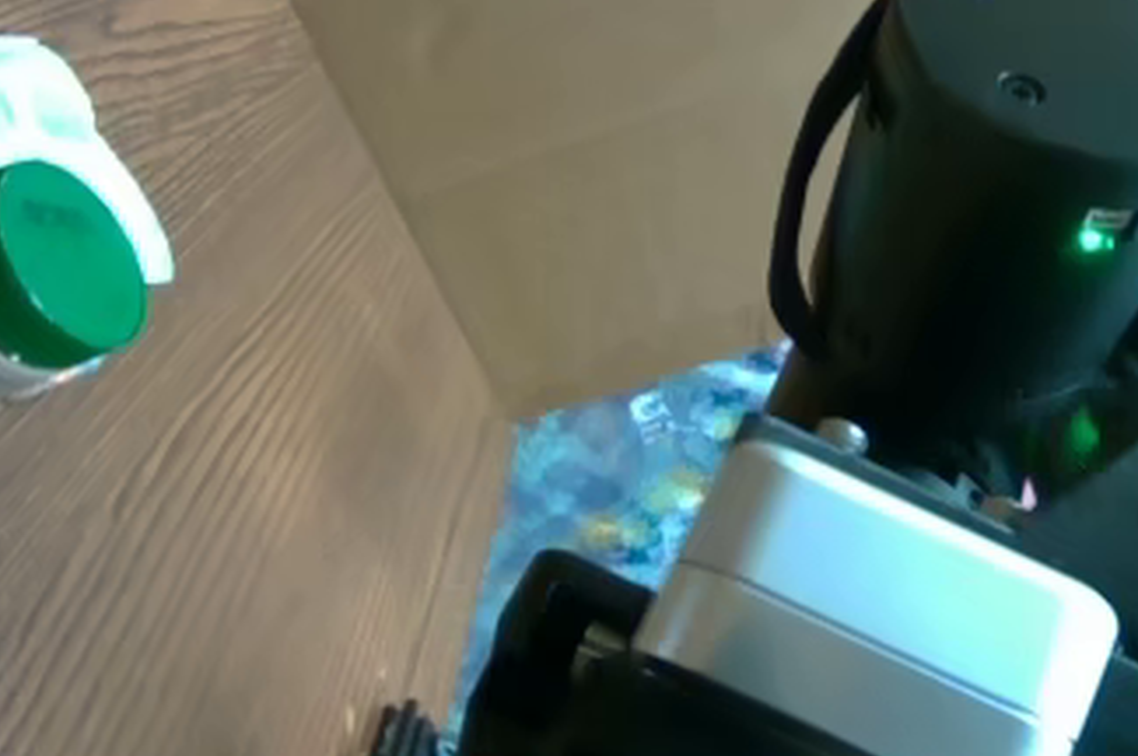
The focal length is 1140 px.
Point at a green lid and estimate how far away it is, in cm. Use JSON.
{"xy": [33, 246], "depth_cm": 35.3}
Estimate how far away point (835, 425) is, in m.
0.196
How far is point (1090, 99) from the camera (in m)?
0.158
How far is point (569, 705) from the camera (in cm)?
16.5
